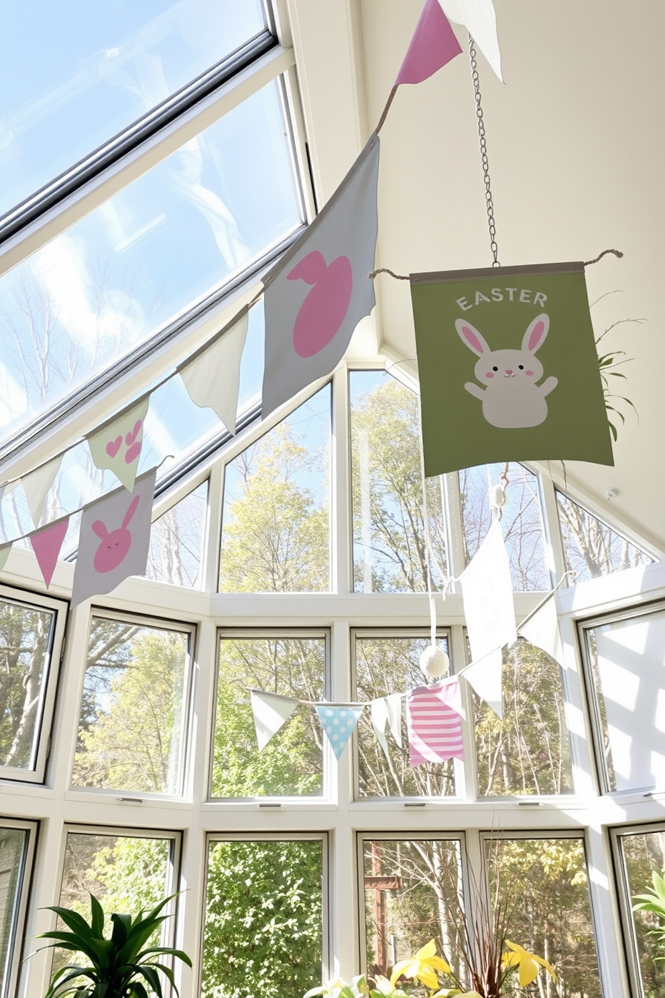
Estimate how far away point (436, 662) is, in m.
4.21
